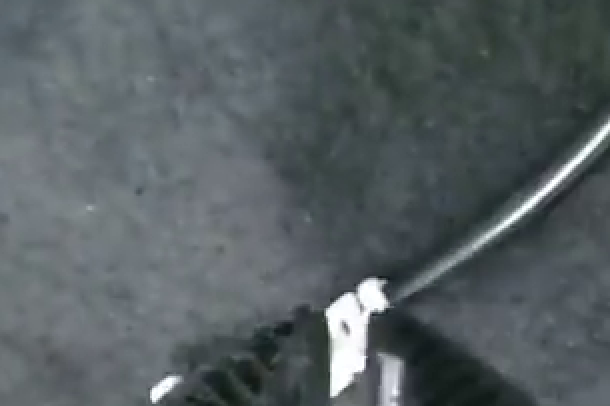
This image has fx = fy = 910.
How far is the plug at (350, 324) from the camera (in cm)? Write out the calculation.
Actual size ≈ 1.5 cm
Endpoints: (330, 380), (367, 281)
Apparent size = √((367 - 330)² + (380 - 281)²) = 106 px
Distance = focal length × actual size / apparent size = 910 × 1.5 / 106 = 12.9 cm
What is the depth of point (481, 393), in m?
0.111
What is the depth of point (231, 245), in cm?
12.9
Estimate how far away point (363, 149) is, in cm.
12.0
